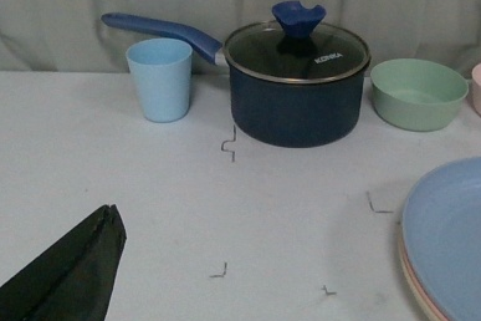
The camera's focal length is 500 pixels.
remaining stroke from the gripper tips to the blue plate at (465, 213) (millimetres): 265
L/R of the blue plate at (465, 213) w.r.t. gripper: right
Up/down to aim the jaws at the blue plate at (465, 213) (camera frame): down
